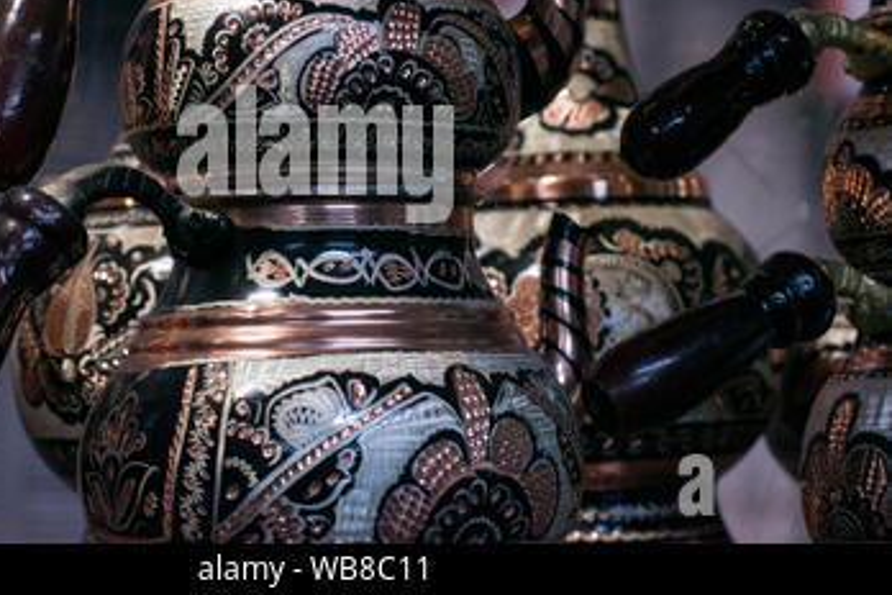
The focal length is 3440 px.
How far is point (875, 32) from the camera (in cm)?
129.8
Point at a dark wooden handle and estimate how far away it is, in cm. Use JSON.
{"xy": [26, 42], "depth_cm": 112.2}
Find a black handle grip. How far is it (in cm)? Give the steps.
Location: (708, 344)
Edges: (590, 414), (829, 278)
Apparent size = √((829 - 590)² + (414 - 278)²) = 275 px
Real size ≈ 9.8 cm
Distance from the camera = focal length · real size / apparent size = 3440 · 9.8 / 275 = 122.6 cm
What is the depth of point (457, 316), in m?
1.163
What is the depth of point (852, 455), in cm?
130.5
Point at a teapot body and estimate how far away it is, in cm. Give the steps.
Location: (337, 450)
Edges: (85, 455), (578, 450)
Apparent size = √((578 - 85)² + (455 - 450)²) = 493 px
Real size ≈ 16.1 cm
Distance from the camera = focal length · real size / apparent size = 3440 · 16.1 / 493 = 112.3 cm
